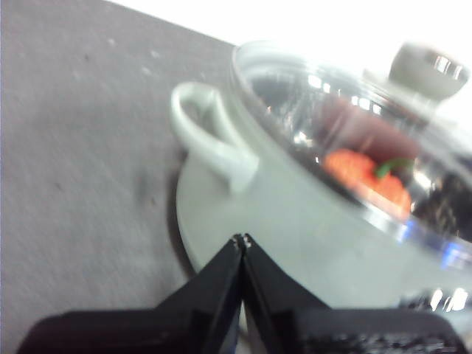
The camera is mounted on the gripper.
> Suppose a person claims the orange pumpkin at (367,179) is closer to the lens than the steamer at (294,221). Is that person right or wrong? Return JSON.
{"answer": "wrong"}
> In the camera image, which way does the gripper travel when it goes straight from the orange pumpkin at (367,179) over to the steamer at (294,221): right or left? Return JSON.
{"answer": "left"}
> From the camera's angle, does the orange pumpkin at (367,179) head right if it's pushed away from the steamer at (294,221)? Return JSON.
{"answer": "yes"}
